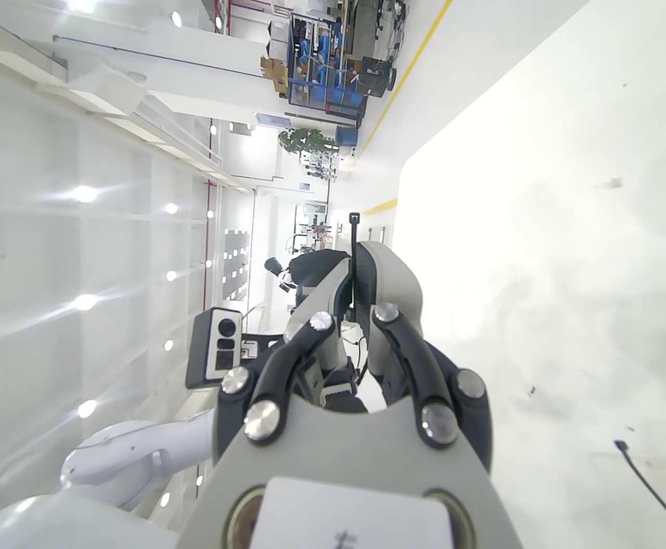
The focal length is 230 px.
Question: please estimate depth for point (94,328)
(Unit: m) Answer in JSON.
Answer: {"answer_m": 3.867}

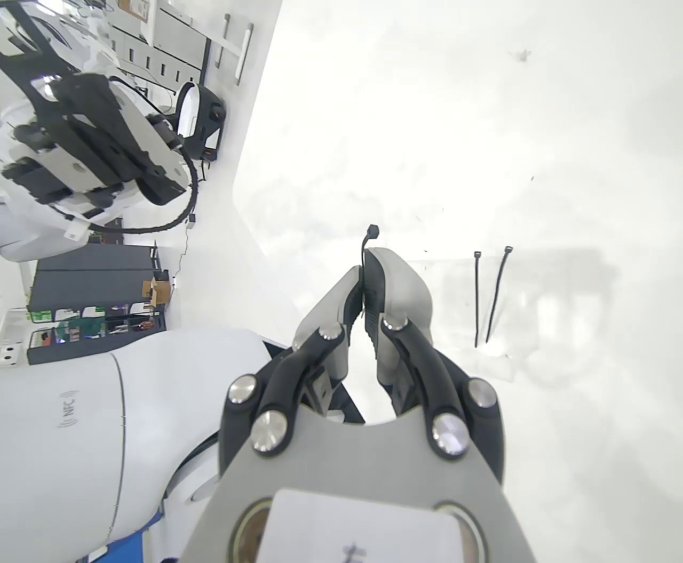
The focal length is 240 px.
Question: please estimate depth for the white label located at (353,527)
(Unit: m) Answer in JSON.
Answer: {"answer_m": 0.045}

